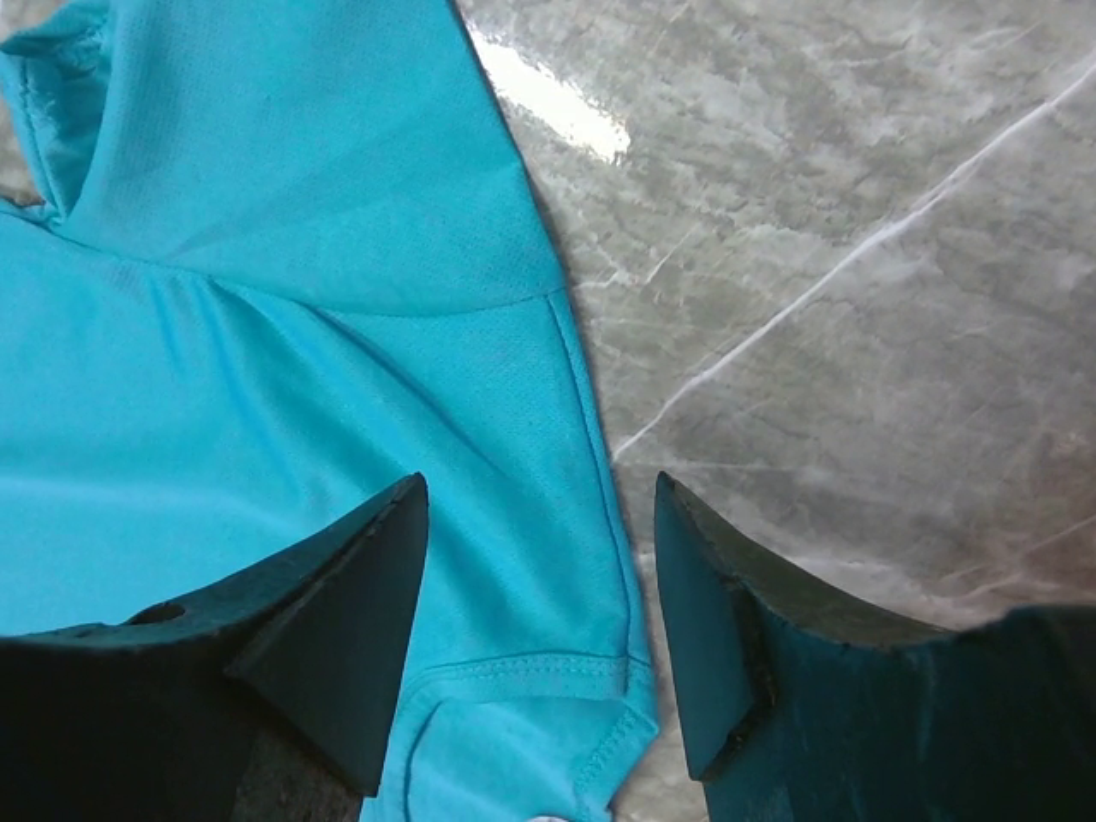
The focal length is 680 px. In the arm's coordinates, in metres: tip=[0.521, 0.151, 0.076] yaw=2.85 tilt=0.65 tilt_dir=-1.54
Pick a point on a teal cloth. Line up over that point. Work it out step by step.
Teal cloth: at (283, 298)
Spot straight below the gripper: (588, 424)
Offset right in the picture ≈ -0.096 m
Offset up in the picture ≈ 0.036 m
Picture right, in the arm's axes = (cos(yaw), sin(yaw)) = (cos(2.85), sin(2.85)) = (-0.958, 0.287)
Picture up, in the arm's axes = (-sin(yaw), cos(yaw)) = (-0.287, -0.958)
Move = offset right × picture right + offset up × picture up = -0.096 × (-0.958, 0.287) + 0.036 × (-0.287, -0.958) = (0.082, -0.062) m
New position = tip + move = (0.521, 0.151) + (0.082, -0.062) = (0.603, 0.089) m
Length of the move = √(0.082² + (-0.062)²) = 0.103 m
Lined up to begin with (within 0.02 m)? 0.103 ≥ 0.02, so no
